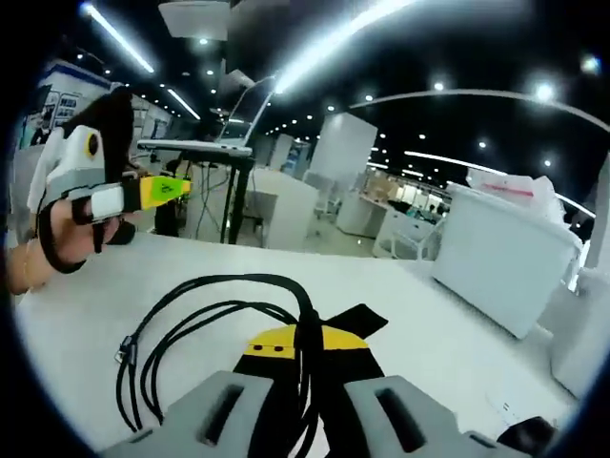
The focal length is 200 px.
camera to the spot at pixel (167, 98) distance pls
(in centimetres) 372.7 cm, roughly.
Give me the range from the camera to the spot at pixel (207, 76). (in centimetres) About 313.2 cm.
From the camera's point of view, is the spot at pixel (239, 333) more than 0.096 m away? yes
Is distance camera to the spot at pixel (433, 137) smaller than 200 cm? no
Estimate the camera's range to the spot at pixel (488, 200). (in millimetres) I'd say 347 mm.
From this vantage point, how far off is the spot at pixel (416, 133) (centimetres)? Close to 408.2 cm.
